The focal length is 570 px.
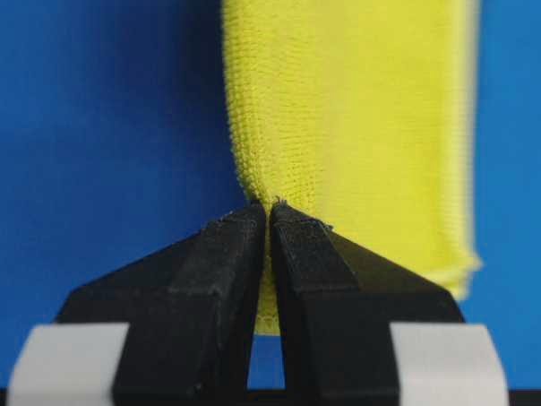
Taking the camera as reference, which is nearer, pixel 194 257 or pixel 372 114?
pixel 194 257

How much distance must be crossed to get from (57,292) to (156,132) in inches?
2.81

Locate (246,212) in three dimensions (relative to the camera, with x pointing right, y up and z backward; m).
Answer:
(-0.006, -0.002, -0.142)

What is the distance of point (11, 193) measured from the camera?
0.701 ft

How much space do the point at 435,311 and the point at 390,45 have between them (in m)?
0.160

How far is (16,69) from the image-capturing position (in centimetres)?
21.8

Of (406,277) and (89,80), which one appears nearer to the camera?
(406,277)

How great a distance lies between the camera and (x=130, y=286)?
0.299 ft

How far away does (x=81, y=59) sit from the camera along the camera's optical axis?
0.218 meters

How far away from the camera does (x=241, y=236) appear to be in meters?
0.121

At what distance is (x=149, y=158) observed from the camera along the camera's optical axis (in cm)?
22.0

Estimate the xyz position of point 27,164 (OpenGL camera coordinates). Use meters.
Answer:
(-0.093, 0.015, -0.215)

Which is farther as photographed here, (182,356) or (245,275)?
(245,275)

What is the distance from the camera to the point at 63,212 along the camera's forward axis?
0.216 m

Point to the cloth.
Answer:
(344, 120)

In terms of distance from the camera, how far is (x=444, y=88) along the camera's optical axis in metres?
0.229

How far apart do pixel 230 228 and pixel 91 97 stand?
0.383ft

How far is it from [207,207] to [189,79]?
0.050 m
